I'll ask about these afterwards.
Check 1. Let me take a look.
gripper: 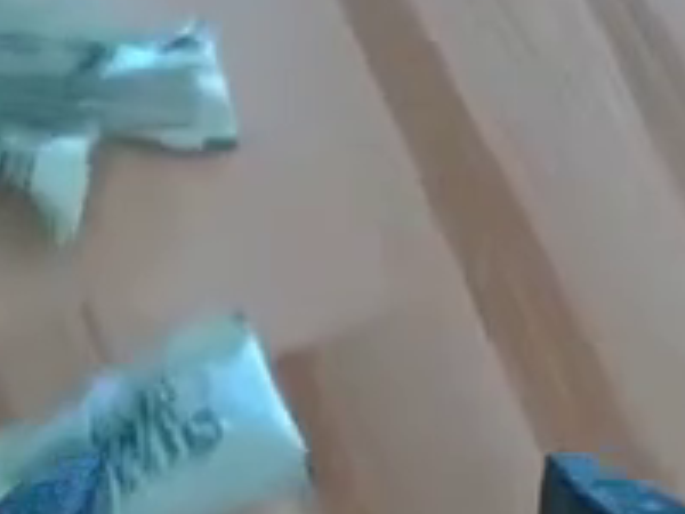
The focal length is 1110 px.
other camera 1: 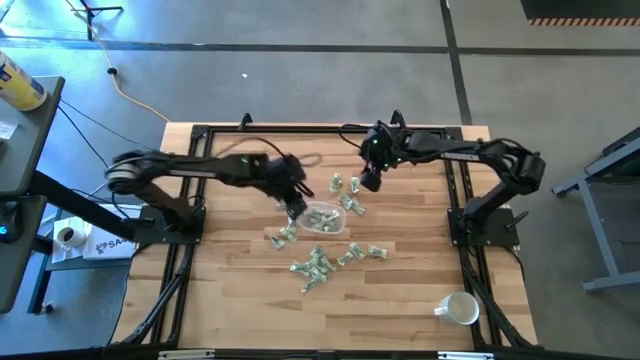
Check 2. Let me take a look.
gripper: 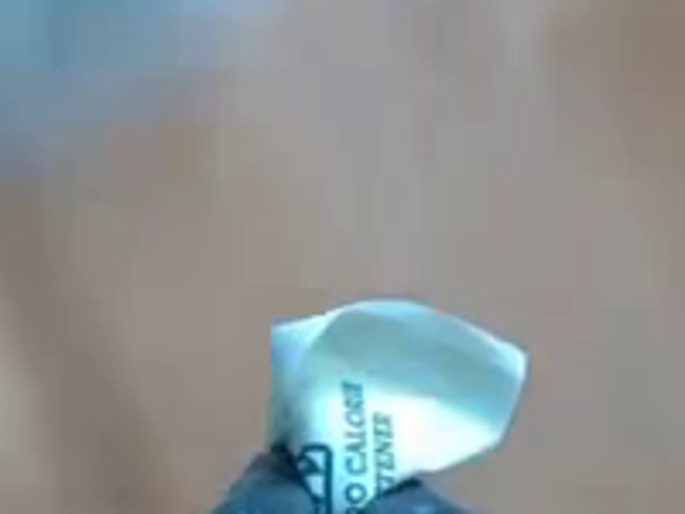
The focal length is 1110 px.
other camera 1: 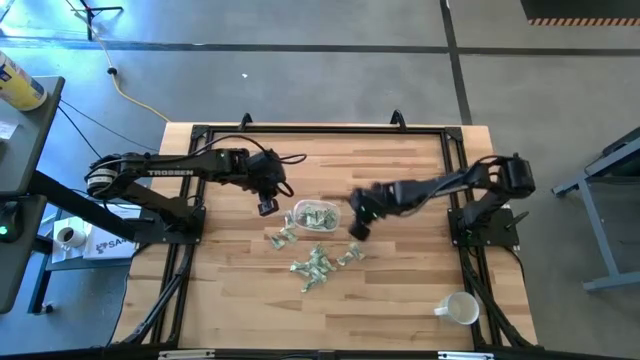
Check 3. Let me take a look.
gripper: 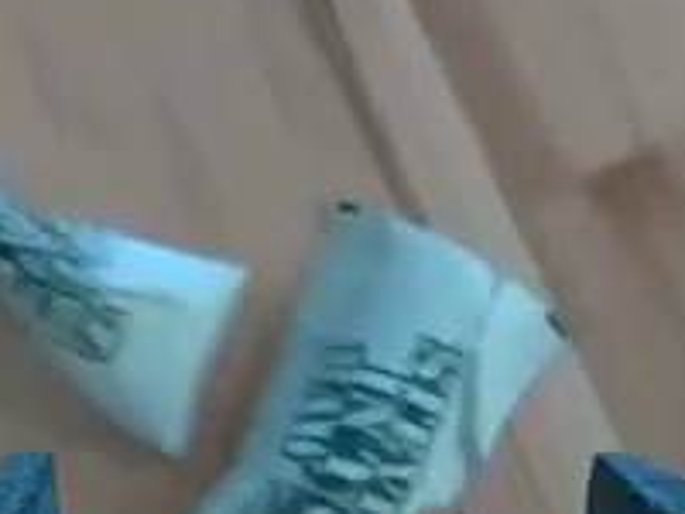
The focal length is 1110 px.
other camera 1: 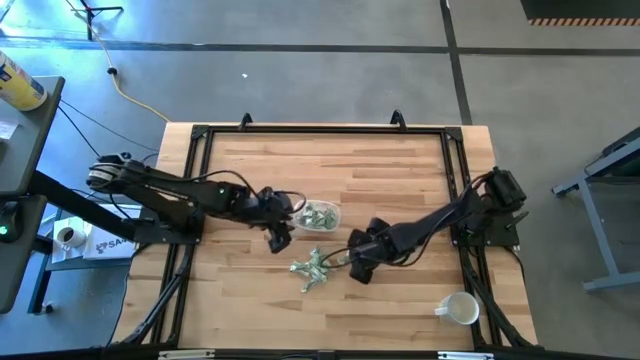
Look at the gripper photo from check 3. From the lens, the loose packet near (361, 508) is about 12.5 cm away.
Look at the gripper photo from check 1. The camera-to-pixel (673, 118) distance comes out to 21.7 cm.
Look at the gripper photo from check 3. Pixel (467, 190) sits 13.9 cm from the camera.
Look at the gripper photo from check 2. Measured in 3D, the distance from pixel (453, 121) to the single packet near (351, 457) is 6.4 cm.
